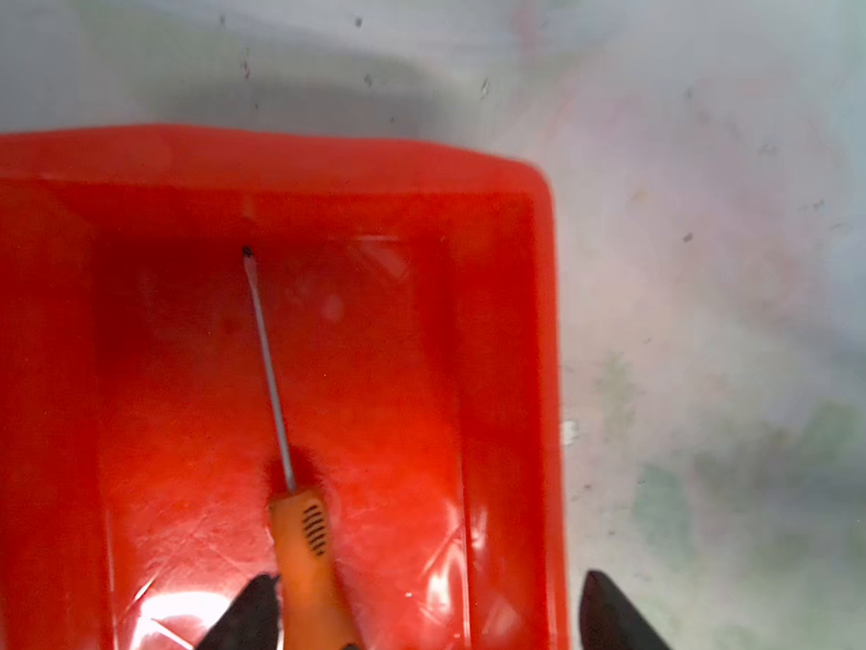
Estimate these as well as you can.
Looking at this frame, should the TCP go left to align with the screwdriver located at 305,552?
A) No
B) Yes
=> B)
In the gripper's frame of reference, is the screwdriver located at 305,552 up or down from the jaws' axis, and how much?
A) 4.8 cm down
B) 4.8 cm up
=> A)
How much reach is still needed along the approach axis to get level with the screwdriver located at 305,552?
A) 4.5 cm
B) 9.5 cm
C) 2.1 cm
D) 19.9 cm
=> A)
